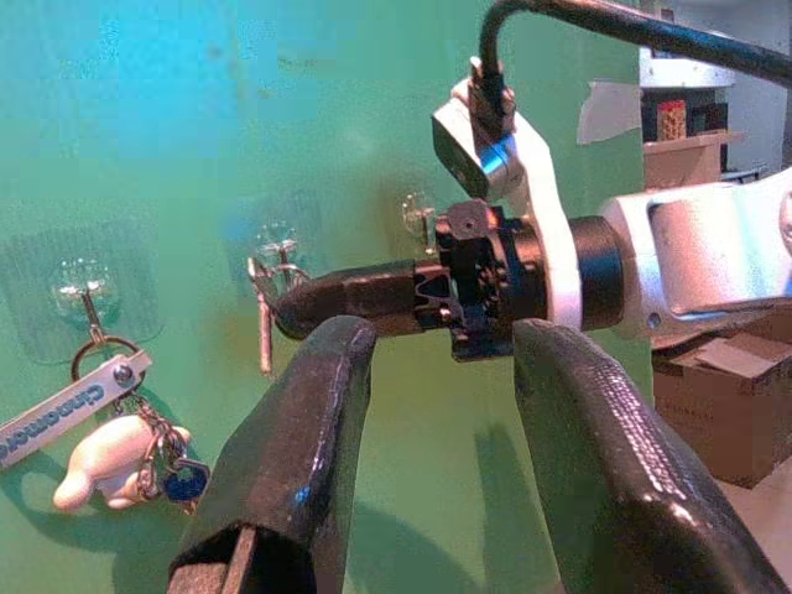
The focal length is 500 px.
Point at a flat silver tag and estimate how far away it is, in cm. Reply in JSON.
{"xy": [68, 408], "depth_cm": 20.5}
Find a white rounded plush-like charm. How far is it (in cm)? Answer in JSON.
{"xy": [113, 459], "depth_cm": 20.7}
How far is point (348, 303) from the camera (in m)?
0.218
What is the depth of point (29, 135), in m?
0.205
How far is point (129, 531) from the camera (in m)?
0.233
